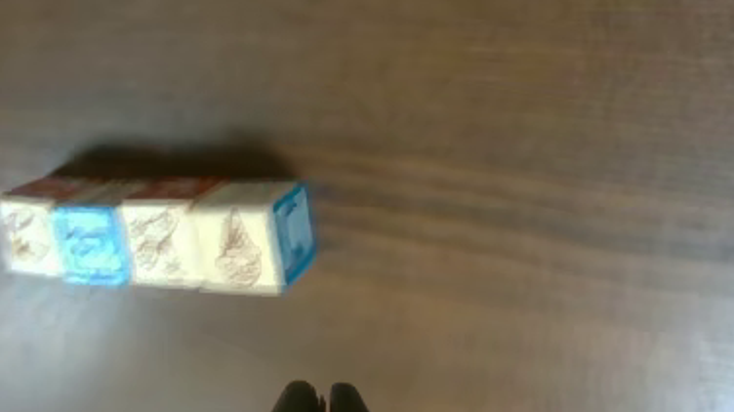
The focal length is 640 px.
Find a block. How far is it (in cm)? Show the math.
Pixel: (252, 215)
Edges: (199, 246), (311, 228)
Size in the image = √((311 − 199)² + (246 − 228)²) = 113 px
Actual size ≈ 3.9 cm
Distance from the camera = focal length × actual size ÷ size in the image = 640 × 3.9 ÷ 113 = 22.1 cm
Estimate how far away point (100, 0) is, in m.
0.237
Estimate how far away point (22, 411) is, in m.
0.334
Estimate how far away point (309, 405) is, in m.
0.084
